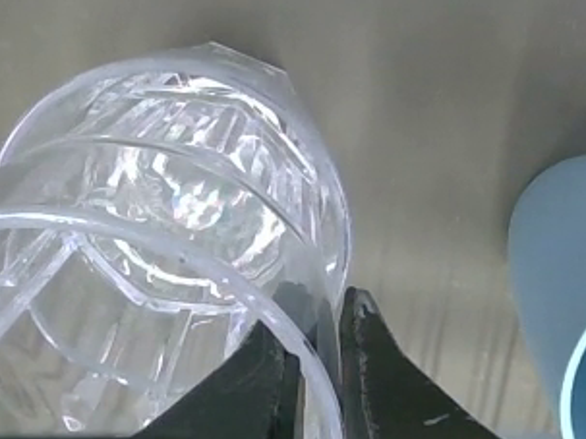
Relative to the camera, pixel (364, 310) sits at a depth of 13.0 centimetres.
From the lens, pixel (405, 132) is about 25.3 centimetres away.
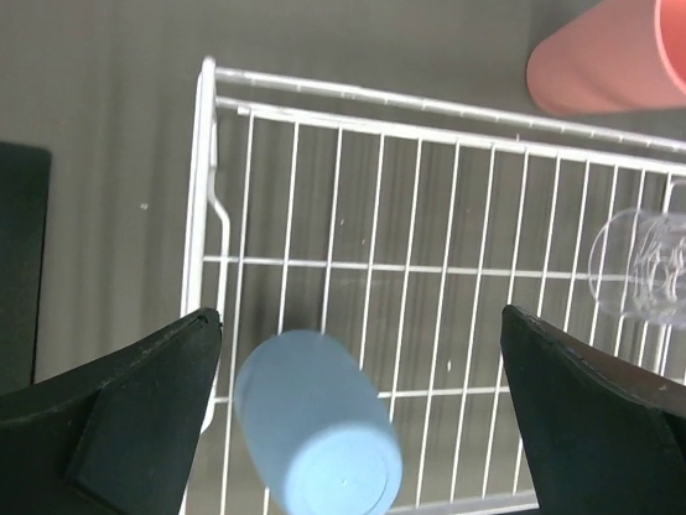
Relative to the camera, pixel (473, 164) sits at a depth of 36.3 centimetres.
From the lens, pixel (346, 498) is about 20.1 centimetres away.
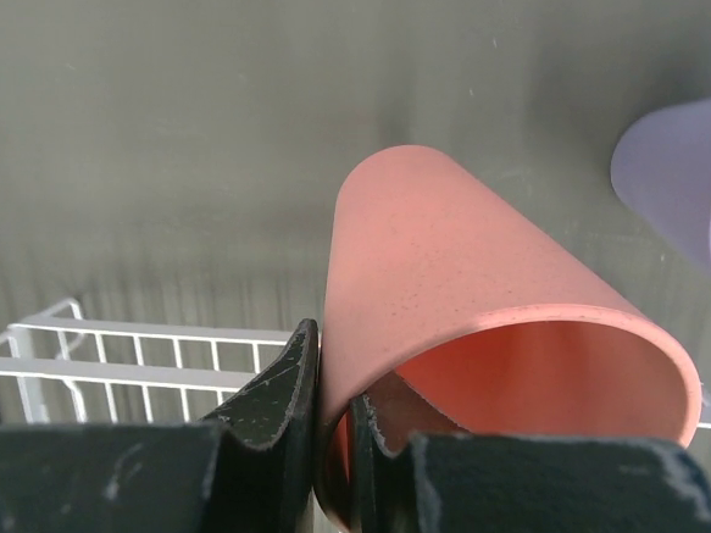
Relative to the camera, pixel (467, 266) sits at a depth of 10.3 centimetres.
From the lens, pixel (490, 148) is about 27.9 centimetres away.
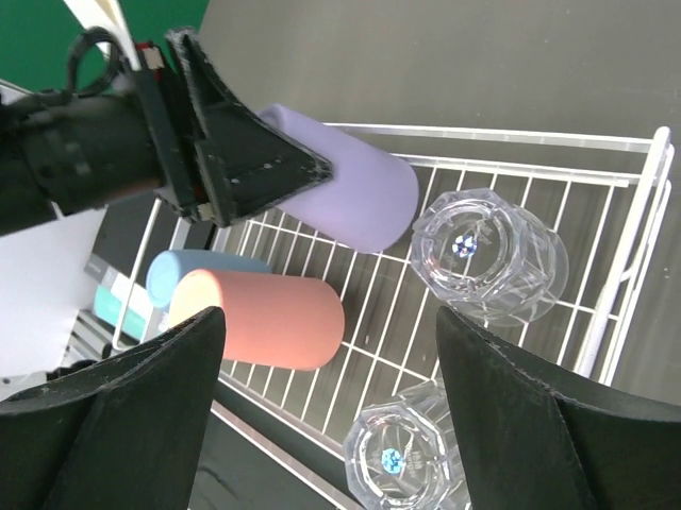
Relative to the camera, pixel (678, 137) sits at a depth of 29.2 centimetres.
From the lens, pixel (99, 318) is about 73.5 centimetres away.
